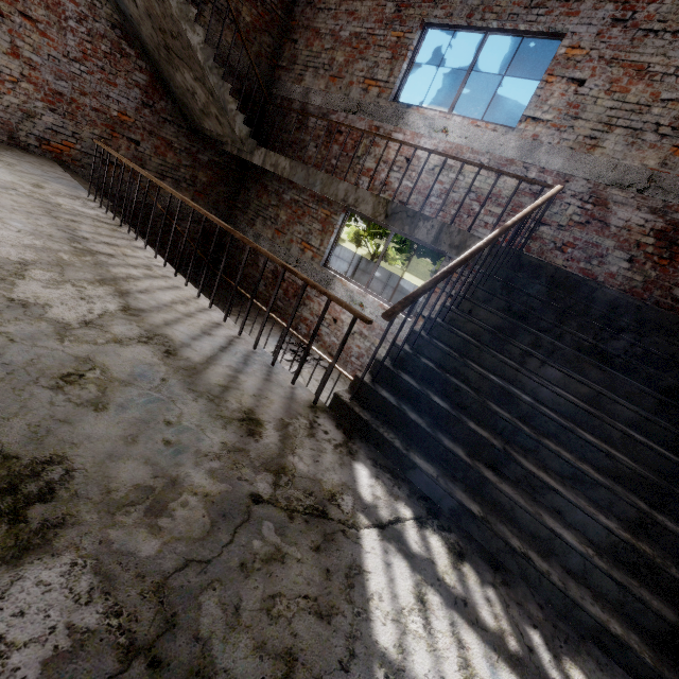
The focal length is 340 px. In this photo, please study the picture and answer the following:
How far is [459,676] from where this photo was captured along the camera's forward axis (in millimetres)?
1339

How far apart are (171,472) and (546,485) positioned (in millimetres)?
2227

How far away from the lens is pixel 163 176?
7930 millimetres

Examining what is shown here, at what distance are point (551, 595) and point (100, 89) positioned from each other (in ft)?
31.1

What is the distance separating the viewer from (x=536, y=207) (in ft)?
11.1

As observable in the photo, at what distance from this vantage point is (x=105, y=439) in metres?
1.61

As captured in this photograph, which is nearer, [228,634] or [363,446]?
[228,634]

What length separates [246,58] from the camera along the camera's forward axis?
7871 millimetres

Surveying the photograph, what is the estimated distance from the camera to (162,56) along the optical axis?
6.18 metres

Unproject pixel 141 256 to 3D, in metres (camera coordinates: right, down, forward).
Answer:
(-2.28, -0.96, 3.91)

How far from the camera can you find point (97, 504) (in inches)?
52.7

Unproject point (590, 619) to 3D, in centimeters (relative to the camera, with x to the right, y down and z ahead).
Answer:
(129, 144, 175)

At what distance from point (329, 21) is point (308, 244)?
15.7 ft

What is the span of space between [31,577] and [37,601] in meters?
0.08

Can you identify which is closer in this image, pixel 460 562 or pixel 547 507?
pixel 460 562

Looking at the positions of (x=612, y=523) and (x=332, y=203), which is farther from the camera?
(x=332, y=203)

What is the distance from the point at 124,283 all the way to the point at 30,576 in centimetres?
261

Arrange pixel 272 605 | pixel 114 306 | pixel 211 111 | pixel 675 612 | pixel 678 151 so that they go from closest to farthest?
pixel 272 605 → pixel 675 612 → pixel 114 306 → pixel 678 151 → pixel 211 111

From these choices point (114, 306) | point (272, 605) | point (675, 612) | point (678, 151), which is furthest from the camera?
point (678, 151)

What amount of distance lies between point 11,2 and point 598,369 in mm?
9281

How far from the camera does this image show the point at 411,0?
6.34m

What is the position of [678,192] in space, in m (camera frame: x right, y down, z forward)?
(4.34, -1.88, 4.35)

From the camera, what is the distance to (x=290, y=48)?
813 cm
